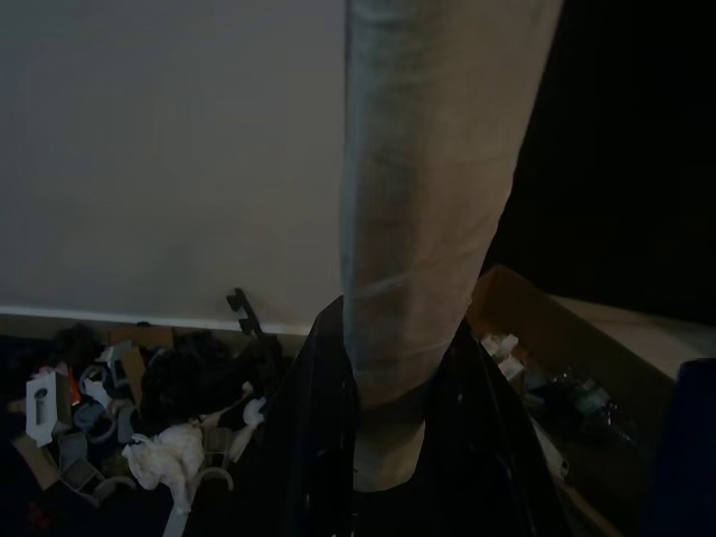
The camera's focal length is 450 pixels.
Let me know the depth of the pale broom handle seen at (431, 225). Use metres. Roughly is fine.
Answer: Roughly 0.06 metres.
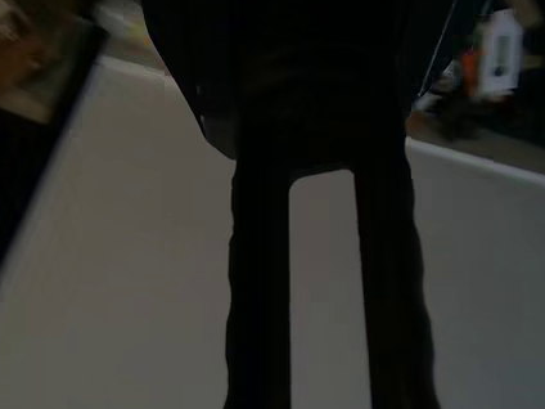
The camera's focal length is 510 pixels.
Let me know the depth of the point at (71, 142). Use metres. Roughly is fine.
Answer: Roughly 0.46 metres.
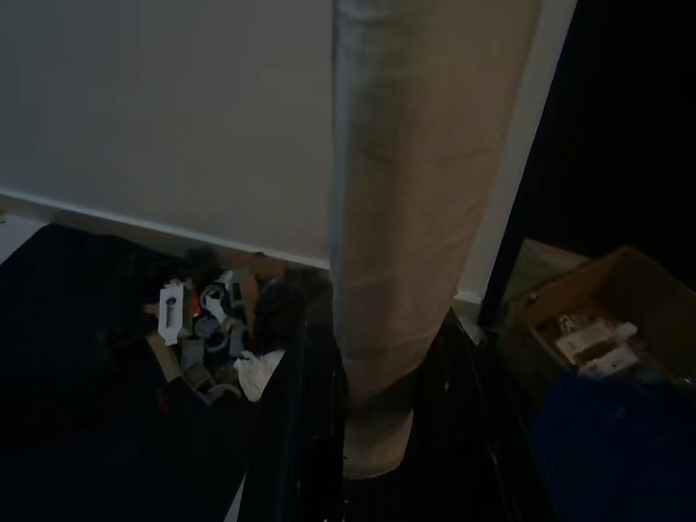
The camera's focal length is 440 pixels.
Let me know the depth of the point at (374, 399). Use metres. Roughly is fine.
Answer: Roughly 0.08 metres.
